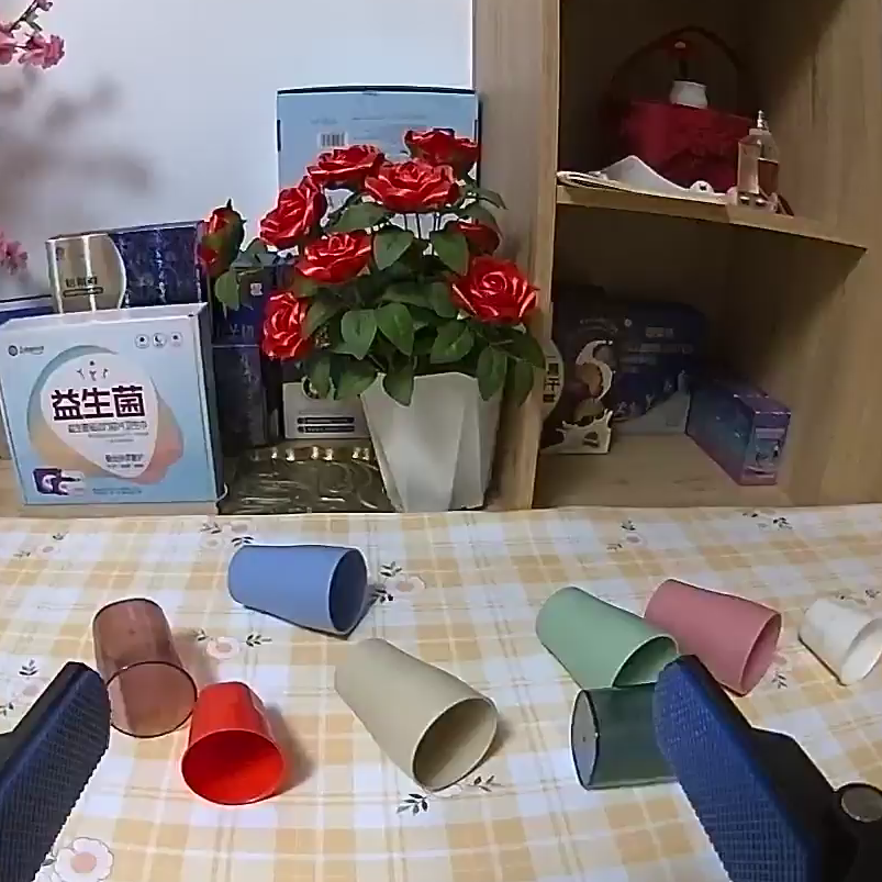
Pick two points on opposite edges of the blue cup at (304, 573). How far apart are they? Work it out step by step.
Real span ≈ 6.9 cm
Edges: (292, 625), (311, 544)
Span in pixels = √((311 - 292)² + (625 - 544)²) = 83 px
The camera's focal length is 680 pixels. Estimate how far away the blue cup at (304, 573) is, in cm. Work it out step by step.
Depth = focal length × real span / span in pixels = 680 × 6.9 / 83 = 56.5 cm
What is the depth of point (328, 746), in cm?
43.9
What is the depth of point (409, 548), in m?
0.676
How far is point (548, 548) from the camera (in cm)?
67.3
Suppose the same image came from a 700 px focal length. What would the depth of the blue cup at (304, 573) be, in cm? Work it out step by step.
Depth = focal length × real span / span in pixels = 700 × 6.9 / 83 = 58.2 cm
